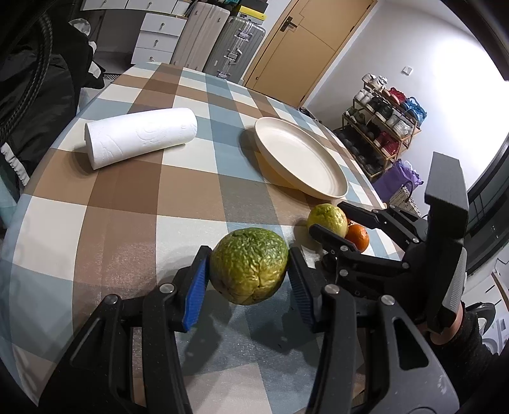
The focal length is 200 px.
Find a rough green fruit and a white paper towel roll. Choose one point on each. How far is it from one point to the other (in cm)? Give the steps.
Rough green fruit: pixel (248, 260), depth ≈ 9.7 cm
White paper towel roll: pixel (117, 138), depth ≈ 13.6 cm
Difference across the image ≈ 14.2 cm
Depth difference = 13.6 - 9.7 = 3.9 cm
Total distance = sqrt(difference across the image^2 + depth difference^2) = sqrt(14.2^2 + 3.9^2) = 14.7 cm
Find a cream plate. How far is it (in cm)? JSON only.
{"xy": [297, 157], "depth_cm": 33.9}
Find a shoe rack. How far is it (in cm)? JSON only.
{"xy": [403, 143], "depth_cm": 120.2}
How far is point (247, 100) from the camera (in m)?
0.438
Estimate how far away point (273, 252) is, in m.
0.103
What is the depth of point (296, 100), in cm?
235.2
